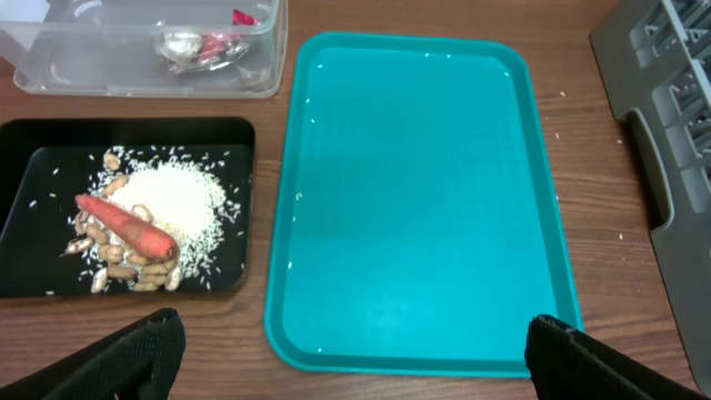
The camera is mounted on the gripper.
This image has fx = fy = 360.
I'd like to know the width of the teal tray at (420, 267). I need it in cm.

Around 30.3 cm, I'd say.

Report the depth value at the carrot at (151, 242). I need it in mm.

Approximately 321 mm.

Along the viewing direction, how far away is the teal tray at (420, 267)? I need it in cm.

It's roughly 37.3 cm from the lens.

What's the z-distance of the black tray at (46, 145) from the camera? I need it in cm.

It's about 40.0 cm away.

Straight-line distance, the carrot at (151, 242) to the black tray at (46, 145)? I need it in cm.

Just about 20.9 cm.

